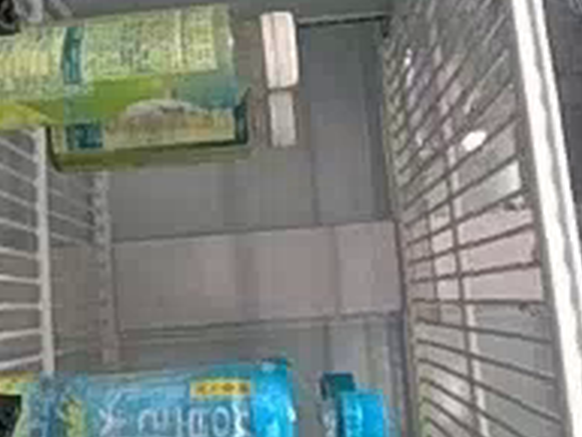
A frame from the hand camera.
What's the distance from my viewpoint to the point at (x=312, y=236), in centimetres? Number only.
61
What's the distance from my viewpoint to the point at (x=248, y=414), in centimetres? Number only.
30
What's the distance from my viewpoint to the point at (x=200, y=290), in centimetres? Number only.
61
